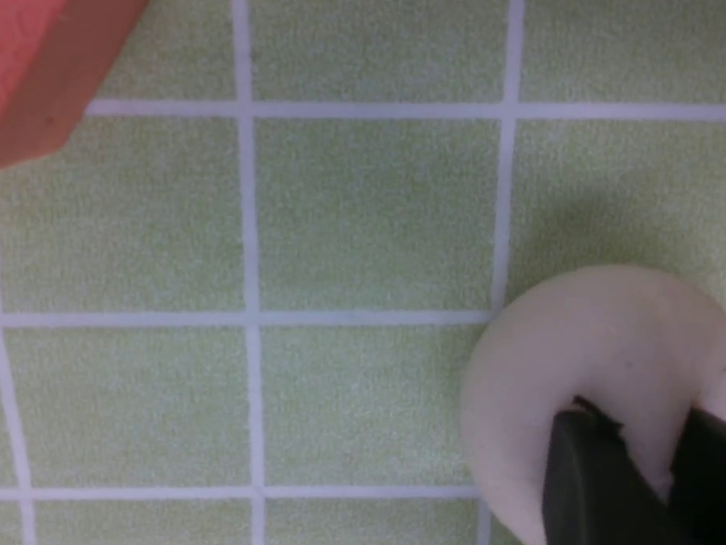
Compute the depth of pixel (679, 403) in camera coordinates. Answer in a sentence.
The camera is separated from pixel (679, 403) by 10.9 cm.
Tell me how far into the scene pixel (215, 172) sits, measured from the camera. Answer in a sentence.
In camera coordinates, pixel (215, 172) has a depth of 13.0 cm.
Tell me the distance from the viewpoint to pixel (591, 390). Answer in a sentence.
The range from the camera to pixel (591, 390) is 11.0 cm.
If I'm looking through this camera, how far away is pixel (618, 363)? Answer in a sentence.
The camera sees pixel (618, 363) at a depth of 10.9 cm.
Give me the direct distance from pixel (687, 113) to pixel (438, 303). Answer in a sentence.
The distance of pixel (687, 113) from pixel (438, 303) is about 5.6 cm.
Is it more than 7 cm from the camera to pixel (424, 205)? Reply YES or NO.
YES
